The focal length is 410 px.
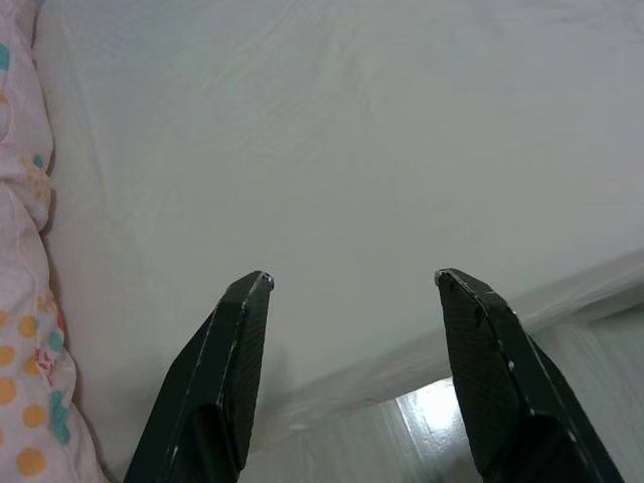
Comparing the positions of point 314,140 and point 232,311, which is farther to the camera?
point 314,140

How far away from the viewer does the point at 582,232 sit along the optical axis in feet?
1.019

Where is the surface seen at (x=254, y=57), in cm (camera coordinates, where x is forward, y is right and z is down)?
(43.2, -7.4, -19.0)

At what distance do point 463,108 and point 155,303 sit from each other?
0.318 m

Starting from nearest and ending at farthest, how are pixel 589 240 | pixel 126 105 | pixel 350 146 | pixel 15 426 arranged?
pixel 15 426, pixel 589 240, pixel 350 146, pixel 126 105

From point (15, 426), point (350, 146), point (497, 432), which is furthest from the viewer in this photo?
point (350, 146)

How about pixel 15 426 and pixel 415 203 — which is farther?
pixel 415 203

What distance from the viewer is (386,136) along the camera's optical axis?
1.197 feet

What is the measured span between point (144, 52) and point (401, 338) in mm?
416

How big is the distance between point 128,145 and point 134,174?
0.127 feet

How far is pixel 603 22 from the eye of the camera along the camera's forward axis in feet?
1.352

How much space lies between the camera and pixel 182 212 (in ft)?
1.176

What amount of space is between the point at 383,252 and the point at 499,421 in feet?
0.804

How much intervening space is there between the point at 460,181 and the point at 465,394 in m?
0.272

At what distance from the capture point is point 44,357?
0.279 metres

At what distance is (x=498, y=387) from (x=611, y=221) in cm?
30.6

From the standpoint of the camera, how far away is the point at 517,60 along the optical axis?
39.4cm

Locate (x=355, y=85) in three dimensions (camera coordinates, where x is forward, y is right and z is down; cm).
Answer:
(39.7, 3.2, -14.8)

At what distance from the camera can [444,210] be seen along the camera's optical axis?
328 mm

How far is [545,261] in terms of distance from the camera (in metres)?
0.305

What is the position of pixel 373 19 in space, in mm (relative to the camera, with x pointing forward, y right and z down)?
(438, 55, -235)

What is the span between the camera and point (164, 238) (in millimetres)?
349
